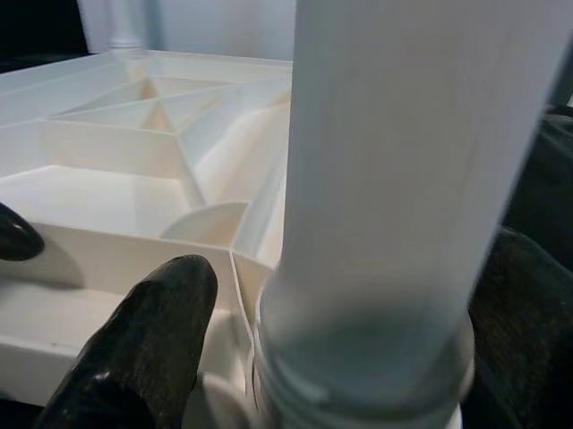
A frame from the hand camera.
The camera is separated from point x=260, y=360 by 8 centimetres.
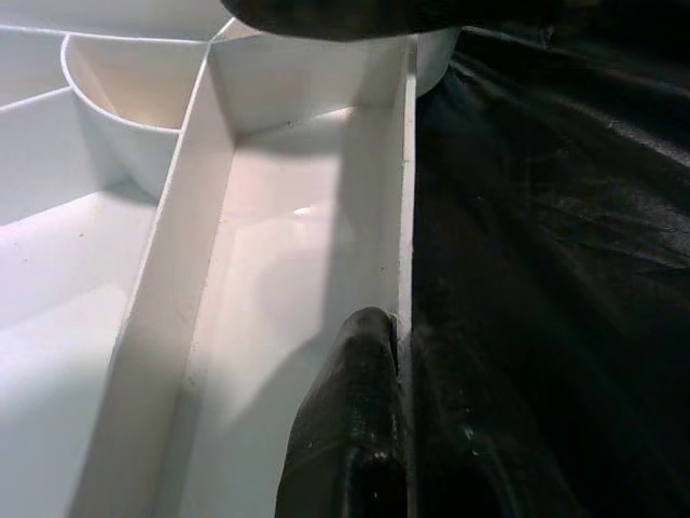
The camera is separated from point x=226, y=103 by 16 centimetres.
